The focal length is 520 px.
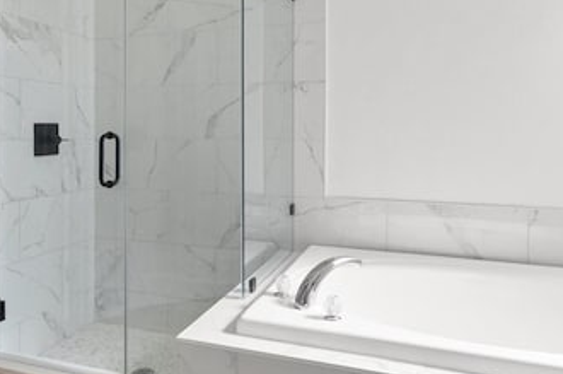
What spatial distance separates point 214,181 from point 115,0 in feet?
3.03

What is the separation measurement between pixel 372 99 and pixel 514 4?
71 cm

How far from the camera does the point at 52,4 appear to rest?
2302 mm

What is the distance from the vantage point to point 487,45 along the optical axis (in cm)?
229

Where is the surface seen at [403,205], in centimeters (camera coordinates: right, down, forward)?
(55, 7, 246)

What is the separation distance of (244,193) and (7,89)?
1204 millimetres

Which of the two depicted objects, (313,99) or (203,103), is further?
(313,99)

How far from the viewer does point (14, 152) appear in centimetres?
230

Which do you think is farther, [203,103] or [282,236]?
[282,236]

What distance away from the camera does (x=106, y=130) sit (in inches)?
88.9

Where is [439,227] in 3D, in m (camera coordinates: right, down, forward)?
(0.69, 0.17, 2.43)

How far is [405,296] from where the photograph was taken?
225 cm

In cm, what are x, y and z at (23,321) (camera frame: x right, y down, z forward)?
(-119, 61, 239)

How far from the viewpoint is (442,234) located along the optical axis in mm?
2430

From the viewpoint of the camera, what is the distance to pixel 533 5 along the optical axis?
2.22 metres

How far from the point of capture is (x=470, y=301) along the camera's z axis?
7.25ft

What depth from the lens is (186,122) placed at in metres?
2.11

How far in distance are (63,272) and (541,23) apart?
240 centimetres

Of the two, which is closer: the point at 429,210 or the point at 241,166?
the point at 241,166

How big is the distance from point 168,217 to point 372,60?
118 cm

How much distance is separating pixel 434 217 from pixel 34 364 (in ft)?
6.07
